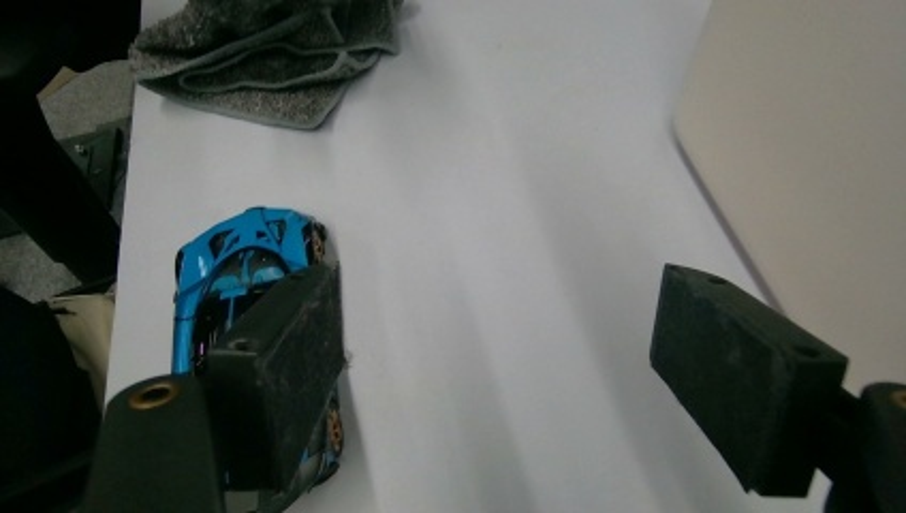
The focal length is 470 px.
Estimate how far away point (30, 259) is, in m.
1.11
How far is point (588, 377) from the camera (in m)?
0.20
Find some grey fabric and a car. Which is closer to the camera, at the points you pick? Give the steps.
Grey fabric: pixel (259, 60), depth ≈ 31.2 cm
Car: pixel (261, 244), depth ≈ 22.3 cm
Depths: 22.3 < 31.2
Closer: car
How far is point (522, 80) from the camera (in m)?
0.31
